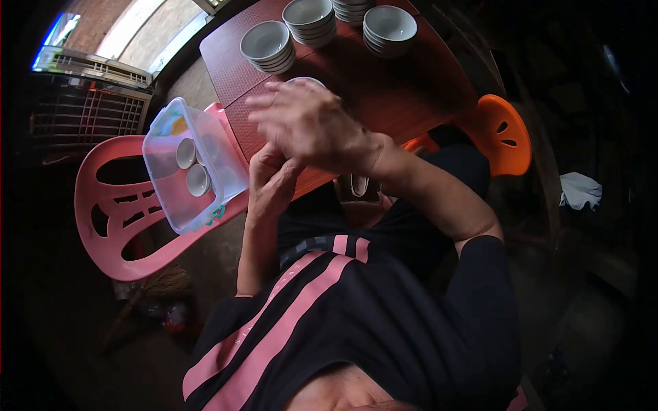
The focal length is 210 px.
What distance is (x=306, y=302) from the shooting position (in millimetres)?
238

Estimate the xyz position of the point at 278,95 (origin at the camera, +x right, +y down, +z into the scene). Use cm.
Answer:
(-5.1, -11.6, 20.6)

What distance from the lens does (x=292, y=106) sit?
200 mm

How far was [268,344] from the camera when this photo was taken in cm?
18.6

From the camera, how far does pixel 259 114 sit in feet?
0.702

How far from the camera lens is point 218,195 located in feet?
1.385

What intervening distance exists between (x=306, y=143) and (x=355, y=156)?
49 millimetres

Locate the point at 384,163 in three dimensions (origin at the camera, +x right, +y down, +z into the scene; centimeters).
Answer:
(6.1, -3.9, 20.8)

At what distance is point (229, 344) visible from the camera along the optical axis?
0.184 metres

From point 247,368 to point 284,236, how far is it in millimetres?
370

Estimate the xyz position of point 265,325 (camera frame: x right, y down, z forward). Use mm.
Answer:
(-70, 146, 210)

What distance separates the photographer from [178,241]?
0.495m

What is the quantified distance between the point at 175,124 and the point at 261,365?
2.061ft

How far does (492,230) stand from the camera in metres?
0.220

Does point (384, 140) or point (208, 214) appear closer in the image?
point (384, 140)

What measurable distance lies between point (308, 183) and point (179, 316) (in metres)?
1.334

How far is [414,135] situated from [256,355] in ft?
1.539

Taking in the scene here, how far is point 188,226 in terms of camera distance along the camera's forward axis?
0.446m

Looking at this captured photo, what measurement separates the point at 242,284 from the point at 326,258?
164 mm

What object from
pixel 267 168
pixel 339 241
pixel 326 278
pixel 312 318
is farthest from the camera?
pixel 339 241

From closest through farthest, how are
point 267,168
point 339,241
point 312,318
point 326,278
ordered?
point 312,318 → point 267,168 → point 326,278 → point 339,241

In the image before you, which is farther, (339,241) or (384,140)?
(339,241)
